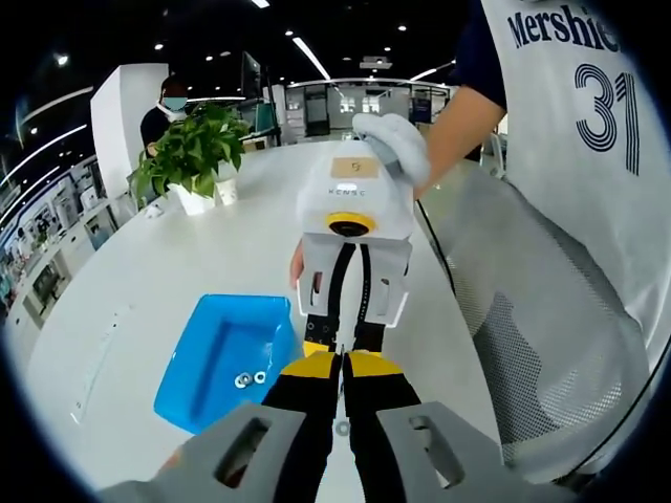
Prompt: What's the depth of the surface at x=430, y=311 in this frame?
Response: about 26.5 cm

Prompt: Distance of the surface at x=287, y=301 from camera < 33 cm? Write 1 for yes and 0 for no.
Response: 1

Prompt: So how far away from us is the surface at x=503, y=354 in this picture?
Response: about 19.2 cm

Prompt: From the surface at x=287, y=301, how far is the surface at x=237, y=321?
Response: about 9.3 cm

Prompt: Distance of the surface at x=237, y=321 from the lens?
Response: about 26.2 cm

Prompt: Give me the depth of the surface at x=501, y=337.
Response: about 20.7 cm

